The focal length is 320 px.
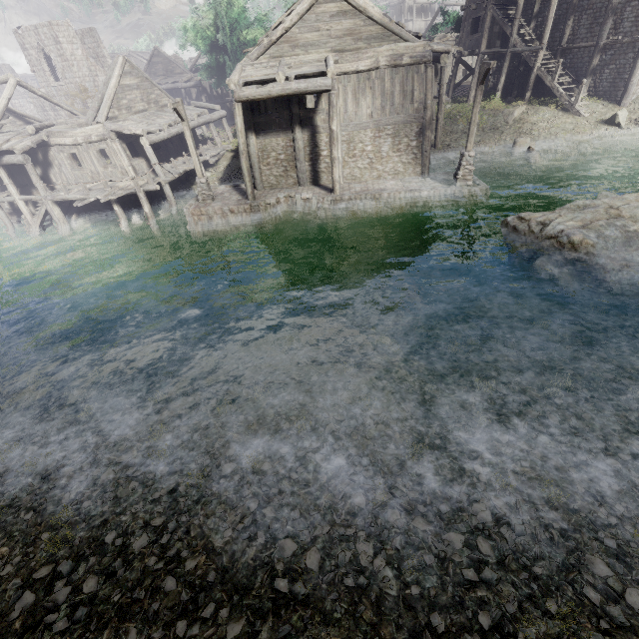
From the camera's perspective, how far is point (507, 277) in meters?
11.2

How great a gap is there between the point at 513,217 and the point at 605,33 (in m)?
20.5

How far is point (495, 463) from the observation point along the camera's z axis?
18.5 ft

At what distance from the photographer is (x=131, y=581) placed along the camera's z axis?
4.55m

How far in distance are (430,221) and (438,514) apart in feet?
45.3

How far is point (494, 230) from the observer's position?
14141mm

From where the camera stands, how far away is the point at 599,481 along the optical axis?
16.9 ft

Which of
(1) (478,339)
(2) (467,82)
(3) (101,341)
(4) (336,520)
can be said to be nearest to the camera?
(4) (336,520)

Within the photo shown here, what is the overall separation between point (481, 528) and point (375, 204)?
15.1 meters

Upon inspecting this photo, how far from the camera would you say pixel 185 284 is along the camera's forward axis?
13922mm

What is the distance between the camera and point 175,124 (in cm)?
2203

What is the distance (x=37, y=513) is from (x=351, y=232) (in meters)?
14.5

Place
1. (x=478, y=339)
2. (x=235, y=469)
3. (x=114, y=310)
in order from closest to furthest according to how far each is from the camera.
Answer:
(x=235, y=469)
(x=478, y=339)
(x=114, y=310)

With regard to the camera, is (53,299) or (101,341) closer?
(101,341)

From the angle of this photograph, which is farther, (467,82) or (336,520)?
(467,82)

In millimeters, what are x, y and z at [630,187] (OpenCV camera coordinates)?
(14997, -6379, 15406)

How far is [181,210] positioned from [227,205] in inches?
250

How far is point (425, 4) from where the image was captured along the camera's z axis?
5406 cm

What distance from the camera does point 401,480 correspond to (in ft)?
18.1

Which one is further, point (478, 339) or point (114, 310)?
point (114, 310)

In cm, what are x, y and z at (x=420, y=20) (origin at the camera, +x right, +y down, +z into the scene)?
(1668, -4922, 5259)

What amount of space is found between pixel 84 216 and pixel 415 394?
25.7m

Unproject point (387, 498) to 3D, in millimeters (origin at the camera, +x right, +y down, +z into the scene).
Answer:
(1127, 2954, 5266)
